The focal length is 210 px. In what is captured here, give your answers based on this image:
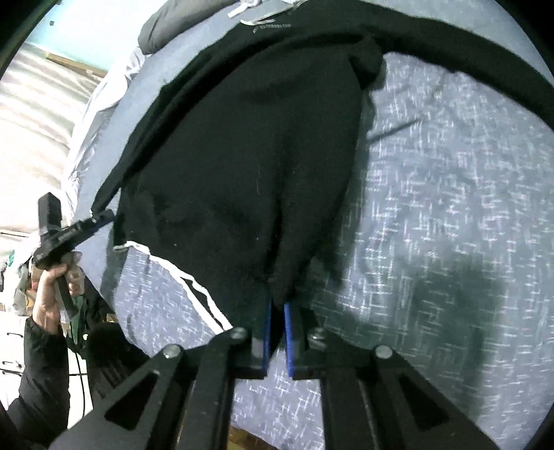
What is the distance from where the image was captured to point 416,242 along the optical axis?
0.426ft

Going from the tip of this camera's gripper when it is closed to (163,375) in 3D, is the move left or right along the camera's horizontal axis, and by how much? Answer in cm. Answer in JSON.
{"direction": "left", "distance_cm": 3.7}

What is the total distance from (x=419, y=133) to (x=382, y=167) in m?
0.053

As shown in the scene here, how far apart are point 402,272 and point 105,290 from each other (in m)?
0.494

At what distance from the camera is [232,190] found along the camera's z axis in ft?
0.617

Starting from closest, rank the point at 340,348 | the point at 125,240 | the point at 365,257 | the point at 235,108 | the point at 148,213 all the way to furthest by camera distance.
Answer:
the point at 340,348 < the point at 365,257 < the point at 235,108 < the point at 148,213 < the point at 125,240

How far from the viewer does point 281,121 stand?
173 millimetres

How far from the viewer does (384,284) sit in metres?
0.134

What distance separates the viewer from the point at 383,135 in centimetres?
16.0

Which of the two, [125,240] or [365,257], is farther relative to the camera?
[125,240]

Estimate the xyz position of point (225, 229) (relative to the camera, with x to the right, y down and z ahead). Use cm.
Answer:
(-4.3, -0.6, 17.7)

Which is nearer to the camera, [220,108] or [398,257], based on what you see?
[398,257]

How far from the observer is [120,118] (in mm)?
593

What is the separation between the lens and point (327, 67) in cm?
16.1

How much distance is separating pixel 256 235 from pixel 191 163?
14.4 cm

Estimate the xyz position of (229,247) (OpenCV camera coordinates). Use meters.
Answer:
(-0.038, 0.009, 0.169)

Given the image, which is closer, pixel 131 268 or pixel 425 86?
pixel 425 86

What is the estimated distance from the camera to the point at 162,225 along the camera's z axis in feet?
0.761

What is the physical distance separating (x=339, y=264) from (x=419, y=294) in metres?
0.065

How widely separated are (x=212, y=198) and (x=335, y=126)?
13.1cm

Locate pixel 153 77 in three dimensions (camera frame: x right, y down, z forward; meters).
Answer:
(-0.462, -0.602, 0.528)

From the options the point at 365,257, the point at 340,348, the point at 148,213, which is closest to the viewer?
the point at 340,348

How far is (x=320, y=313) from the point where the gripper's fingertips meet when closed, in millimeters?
43

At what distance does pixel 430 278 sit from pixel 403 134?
0.126 metres

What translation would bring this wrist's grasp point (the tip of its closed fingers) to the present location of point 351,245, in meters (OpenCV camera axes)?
(0.056, -0.030, 0.024)

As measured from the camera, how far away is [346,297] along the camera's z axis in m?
0.145

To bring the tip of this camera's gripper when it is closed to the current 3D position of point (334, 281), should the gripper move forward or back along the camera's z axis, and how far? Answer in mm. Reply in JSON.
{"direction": "forward", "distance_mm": 23}
